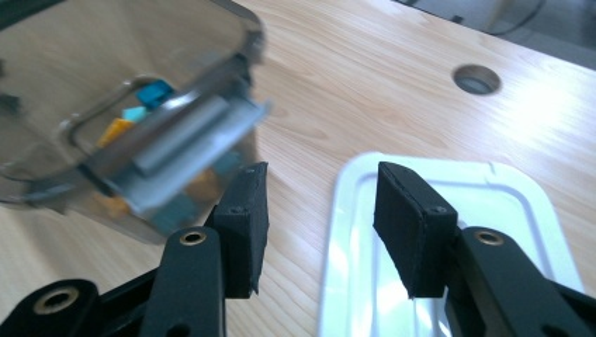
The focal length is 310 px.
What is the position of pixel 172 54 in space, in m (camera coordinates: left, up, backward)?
(0.122, 0.112, -0.298)

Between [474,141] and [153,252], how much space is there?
298mm

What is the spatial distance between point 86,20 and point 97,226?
0.20 metres

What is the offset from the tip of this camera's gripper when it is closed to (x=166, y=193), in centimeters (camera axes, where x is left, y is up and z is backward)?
(7.0, -0.5, -3.1)

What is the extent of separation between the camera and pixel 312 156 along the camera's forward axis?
284 mm

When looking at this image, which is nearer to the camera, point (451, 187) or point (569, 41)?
point (451, 187)

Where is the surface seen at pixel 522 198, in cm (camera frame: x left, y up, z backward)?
(-18.0, -2.4, -24.3)

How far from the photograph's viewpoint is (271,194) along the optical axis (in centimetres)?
26.5

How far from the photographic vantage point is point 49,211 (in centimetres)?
26.6

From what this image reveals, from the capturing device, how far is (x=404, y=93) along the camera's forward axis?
12.69 inches

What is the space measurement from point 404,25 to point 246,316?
1.227 ft

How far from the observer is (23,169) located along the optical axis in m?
0.29

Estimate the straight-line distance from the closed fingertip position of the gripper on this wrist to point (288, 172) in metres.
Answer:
0.16

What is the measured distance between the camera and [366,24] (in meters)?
0.39

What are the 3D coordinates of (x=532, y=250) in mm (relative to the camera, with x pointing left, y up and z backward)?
(-174, -61, -224)

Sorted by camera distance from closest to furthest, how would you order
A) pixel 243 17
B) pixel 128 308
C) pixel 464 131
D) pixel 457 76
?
1. pixel 128 308
2. pixel 243 17
3. pixel 464 131
4. pixel 457 76

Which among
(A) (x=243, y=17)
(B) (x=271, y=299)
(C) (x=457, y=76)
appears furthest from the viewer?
(C) (x=457, y=76)

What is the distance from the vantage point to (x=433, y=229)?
71 mm

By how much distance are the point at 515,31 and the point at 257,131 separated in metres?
1.64

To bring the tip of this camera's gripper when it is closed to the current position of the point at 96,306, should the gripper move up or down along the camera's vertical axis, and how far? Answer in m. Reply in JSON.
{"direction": "down", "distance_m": 0.019}

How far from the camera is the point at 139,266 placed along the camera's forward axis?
0.24m

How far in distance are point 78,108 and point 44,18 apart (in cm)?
9.0

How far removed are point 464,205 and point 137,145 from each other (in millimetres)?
235

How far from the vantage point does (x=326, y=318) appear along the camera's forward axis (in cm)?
20.2

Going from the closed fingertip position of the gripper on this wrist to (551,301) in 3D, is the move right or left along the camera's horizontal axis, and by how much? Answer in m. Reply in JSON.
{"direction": "right", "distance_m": 0.034}

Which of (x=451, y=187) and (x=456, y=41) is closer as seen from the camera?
(x=451, y=187)

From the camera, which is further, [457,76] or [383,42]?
[383,42]
